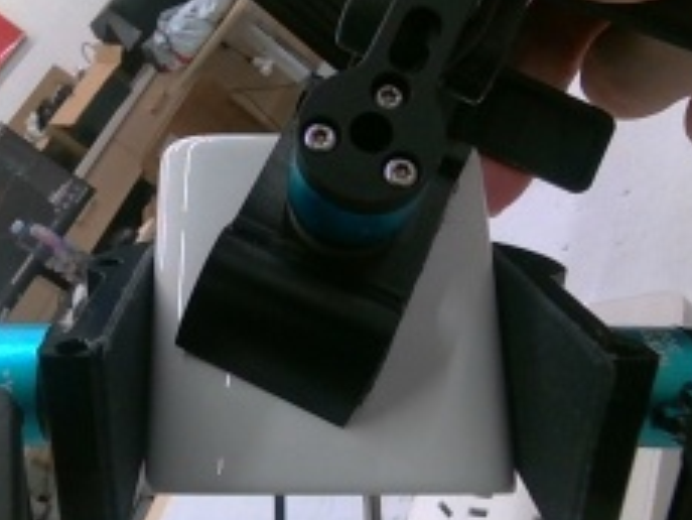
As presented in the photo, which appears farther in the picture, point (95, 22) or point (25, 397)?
point (95, 22)

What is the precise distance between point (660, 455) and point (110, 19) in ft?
10.91

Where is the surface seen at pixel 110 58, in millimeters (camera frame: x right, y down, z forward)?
(-1136, -969, 3056)

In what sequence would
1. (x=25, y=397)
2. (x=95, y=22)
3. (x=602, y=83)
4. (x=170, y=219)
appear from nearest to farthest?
(x=25, y=397) → (x=170, y=219) → (x=602, y=83) → (x=95, y=22)

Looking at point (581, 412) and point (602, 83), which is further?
point (602, 83)

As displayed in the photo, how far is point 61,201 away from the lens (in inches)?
70.86

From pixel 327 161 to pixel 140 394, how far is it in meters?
0.04

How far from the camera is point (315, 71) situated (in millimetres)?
2409

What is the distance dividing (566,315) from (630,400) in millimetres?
13

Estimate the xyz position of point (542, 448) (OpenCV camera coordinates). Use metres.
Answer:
(0.025, 0.024, 0.087)

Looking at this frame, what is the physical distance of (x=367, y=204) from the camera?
82 millimetres

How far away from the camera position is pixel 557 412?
84 mm

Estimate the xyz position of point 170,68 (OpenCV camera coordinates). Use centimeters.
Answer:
(-65.2, -71.0, 238.0)

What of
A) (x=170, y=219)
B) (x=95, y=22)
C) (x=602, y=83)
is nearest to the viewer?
(x=170, y=219)

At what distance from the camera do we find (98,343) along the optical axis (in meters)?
0.07

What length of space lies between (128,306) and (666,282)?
0.22 m

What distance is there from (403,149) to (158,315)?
0.04 m

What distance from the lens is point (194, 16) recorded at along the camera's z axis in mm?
2254

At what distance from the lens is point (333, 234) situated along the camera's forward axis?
0.293 ft

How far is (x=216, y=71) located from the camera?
2.84 m

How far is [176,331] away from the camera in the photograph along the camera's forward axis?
0.09m

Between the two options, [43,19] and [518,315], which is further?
[43,19]
